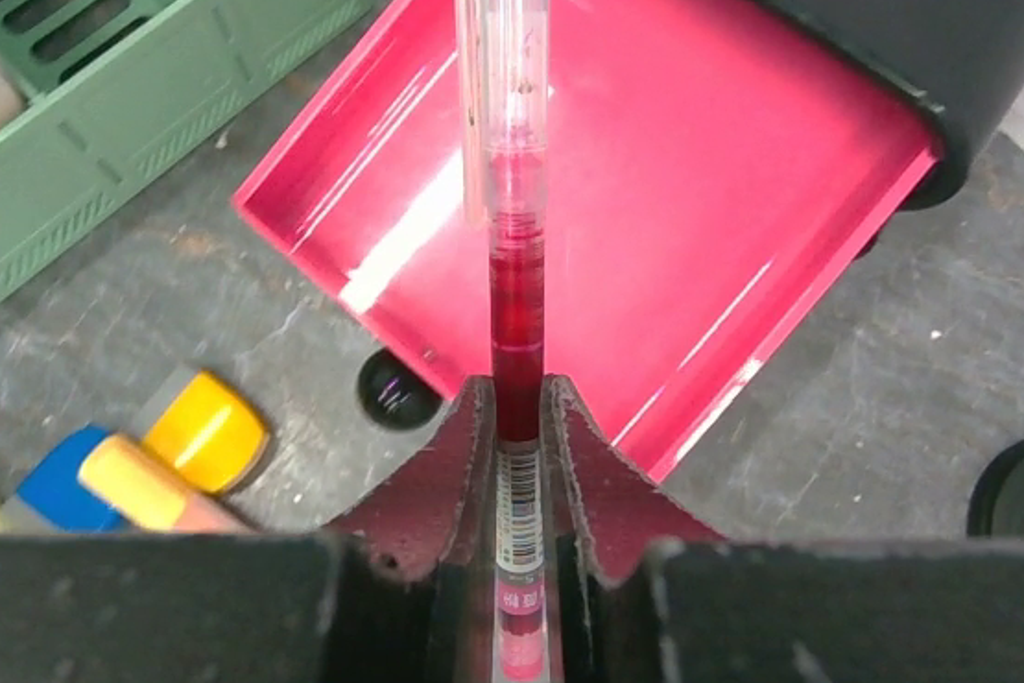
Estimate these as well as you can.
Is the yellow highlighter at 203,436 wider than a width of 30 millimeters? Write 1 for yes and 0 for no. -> 1
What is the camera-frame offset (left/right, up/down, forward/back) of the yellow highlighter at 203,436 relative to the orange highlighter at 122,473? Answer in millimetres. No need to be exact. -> right by 25 millimeters, up by 12 millimeters and forward by 20 millimeters
